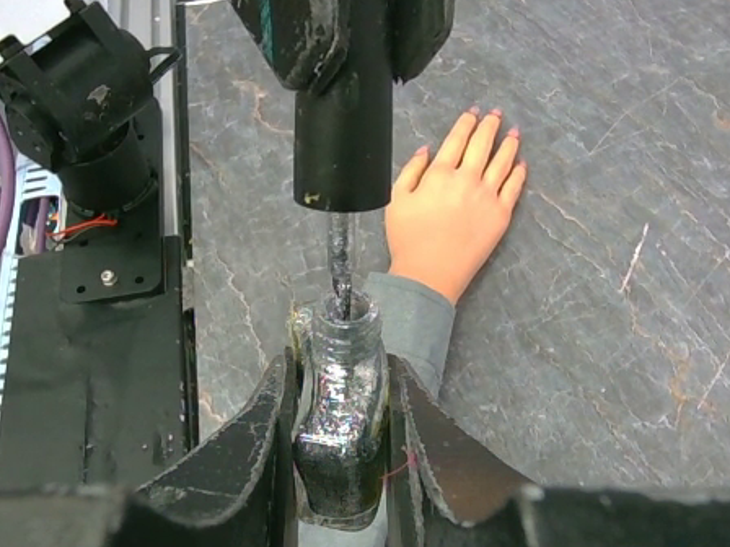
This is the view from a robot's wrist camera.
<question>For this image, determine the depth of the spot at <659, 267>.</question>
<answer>44.9 centimeters.</answer>
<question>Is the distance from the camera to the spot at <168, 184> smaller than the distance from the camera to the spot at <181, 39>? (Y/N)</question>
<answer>Y.</answer>
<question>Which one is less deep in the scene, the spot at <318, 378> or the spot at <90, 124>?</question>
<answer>The spot at <318, 378>.</answer>
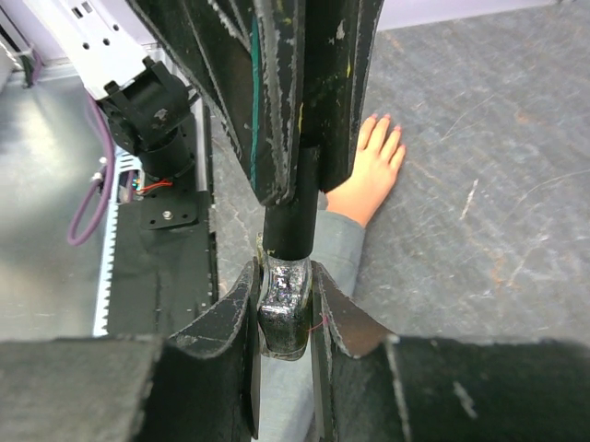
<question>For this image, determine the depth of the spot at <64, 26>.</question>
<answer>31.9 centimeters.</answer>
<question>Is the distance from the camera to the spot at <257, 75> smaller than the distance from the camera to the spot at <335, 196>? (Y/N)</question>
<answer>Y.</answer>
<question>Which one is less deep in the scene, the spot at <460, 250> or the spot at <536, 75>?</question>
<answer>The spot at <460, 250>.</answer>
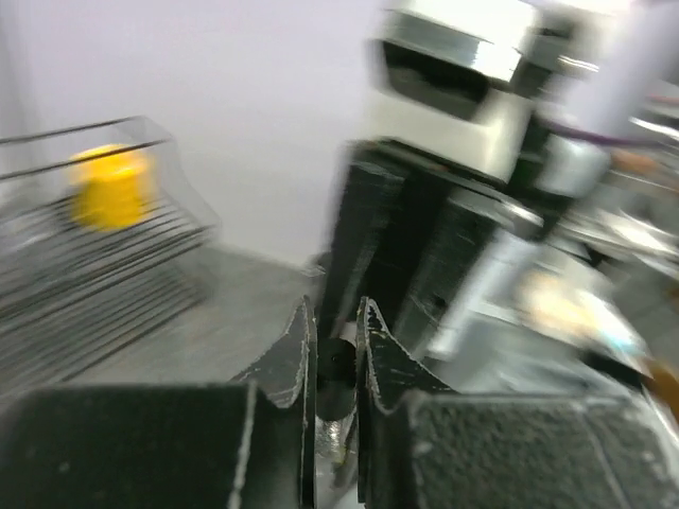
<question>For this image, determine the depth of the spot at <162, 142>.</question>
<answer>71.0 centimeters.</answer>
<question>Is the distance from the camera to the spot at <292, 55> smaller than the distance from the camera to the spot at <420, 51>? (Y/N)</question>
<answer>N.</answer>
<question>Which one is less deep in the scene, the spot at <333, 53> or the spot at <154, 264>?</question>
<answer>The spot at <333, 53>.</answer>
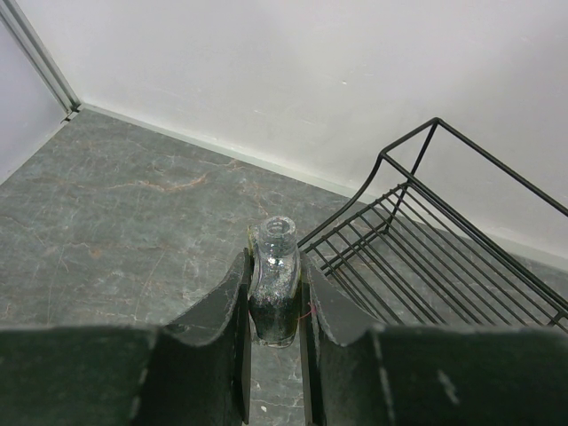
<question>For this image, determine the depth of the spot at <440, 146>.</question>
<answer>48.6 centimeters.</answer>
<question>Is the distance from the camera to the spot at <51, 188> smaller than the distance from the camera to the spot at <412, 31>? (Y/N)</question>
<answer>N.</answer>
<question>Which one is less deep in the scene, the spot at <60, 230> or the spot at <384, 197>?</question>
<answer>The spot at <384, 197>.</answer>
